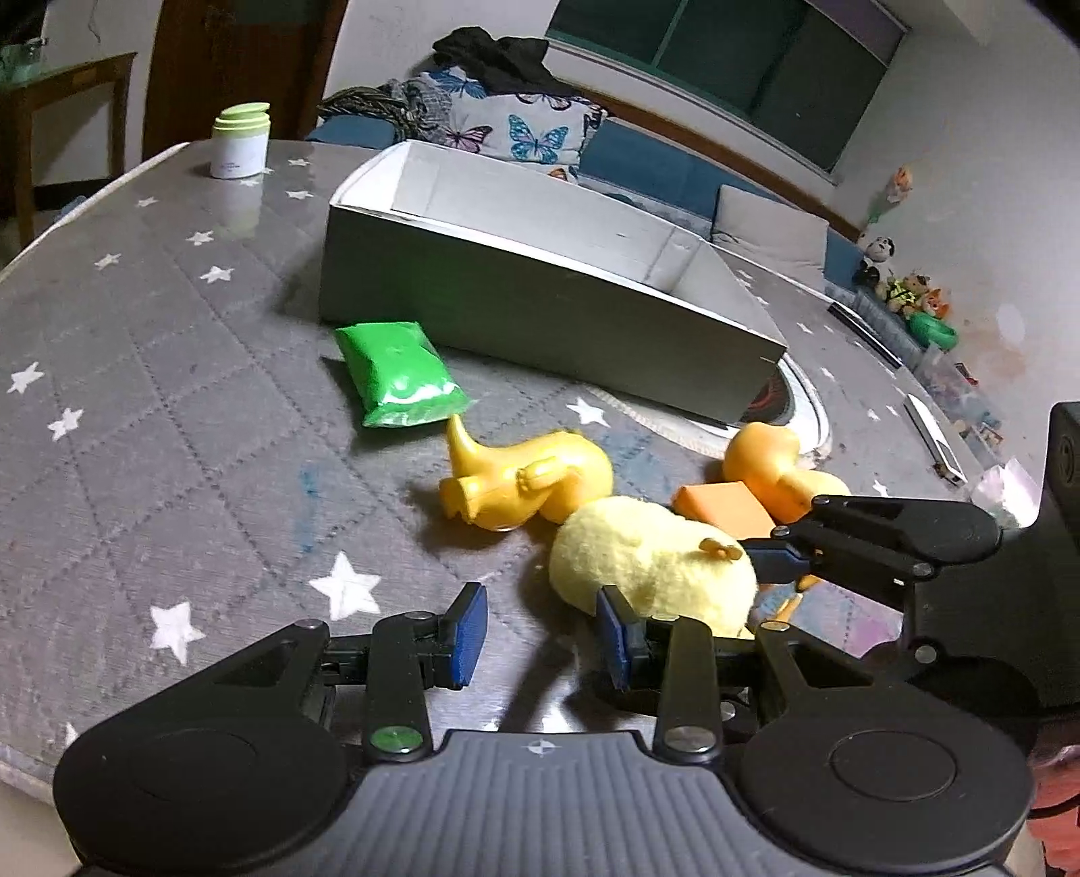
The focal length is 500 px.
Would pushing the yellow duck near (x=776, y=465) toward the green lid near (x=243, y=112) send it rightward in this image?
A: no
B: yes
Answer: A
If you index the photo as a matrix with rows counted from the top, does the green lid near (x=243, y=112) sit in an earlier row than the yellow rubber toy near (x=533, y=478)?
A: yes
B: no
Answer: A
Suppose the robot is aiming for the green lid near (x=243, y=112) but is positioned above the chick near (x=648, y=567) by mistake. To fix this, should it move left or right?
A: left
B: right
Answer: A
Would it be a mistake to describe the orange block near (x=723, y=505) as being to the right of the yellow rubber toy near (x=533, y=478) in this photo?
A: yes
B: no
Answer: B
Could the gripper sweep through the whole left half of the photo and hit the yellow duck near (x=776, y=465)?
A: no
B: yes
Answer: A
